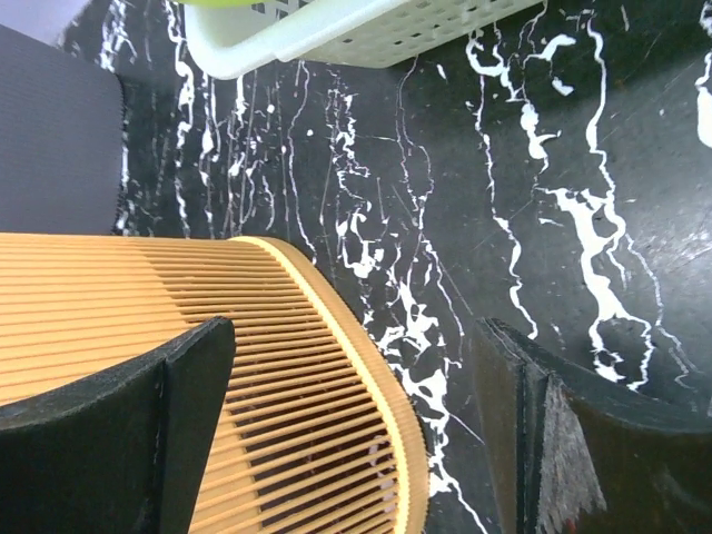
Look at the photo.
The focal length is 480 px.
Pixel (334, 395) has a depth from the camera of 25.9 cm.
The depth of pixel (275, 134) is 35.2 cm.
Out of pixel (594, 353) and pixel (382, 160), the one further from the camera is pixel (382, 160).
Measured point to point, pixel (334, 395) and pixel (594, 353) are 13.2 cm apart.
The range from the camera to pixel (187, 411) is 11.2 cm.
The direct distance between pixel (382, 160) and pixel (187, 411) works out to 20.8 cm.
